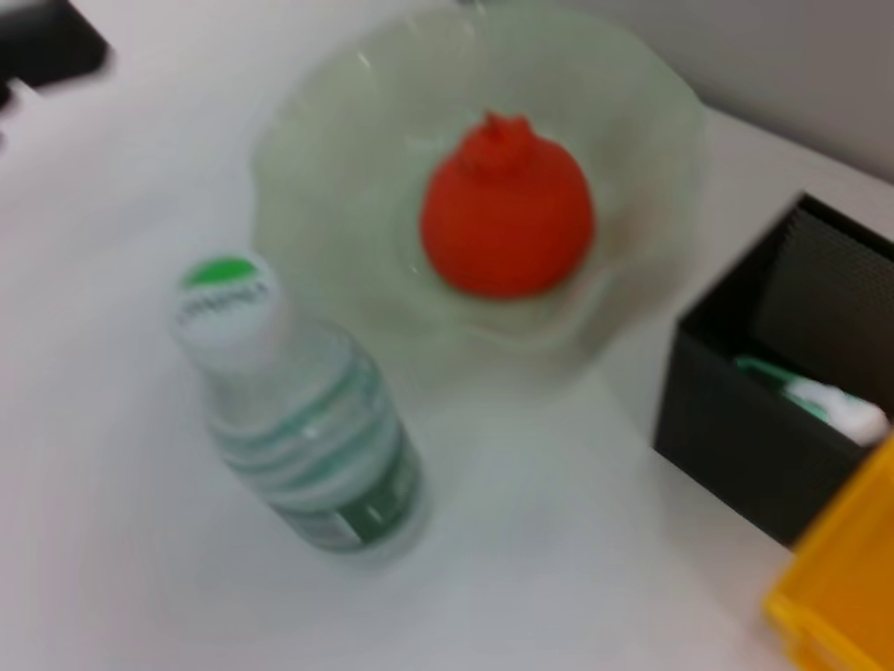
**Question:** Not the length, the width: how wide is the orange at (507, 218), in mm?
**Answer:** 79mm

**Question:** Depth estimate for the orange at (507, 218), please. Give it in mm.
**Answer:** 369mm

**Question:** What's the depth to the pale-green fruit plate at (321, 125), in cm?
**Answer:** 45.5cm

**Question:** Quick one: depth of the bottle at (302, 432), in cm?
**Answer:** 26.1cm

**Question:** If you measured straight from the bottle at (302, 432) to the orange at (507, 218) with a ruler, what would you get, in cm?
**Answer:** 15.2cm

